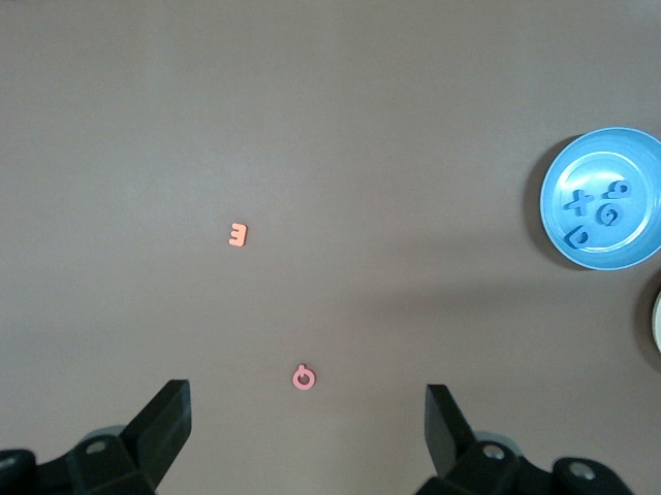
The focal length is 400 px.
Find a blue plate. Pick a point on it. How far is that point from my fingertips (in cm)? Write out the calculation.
Where the fingertips would meet: pixel (308, 403), depth ≈ 16.4 cm
Blue plate: pixel (600, 203), depth ≈ 56.8 cm
Forward = object depth - fingertip depth = 56.8 - 16.4 = 40.4 cm
Right of the fingertips ≈ 39.2 cm
Down from the fingertips ≈ -13.1 cm
Distance = √(forward² + right² + down²) = √(40.4² + 39.2² + (-13.1)²) = 57.8 cm
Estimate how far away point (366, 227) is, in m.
0.584
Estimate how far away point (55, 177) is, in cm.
58.3
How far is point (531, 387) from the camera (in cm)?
60.6
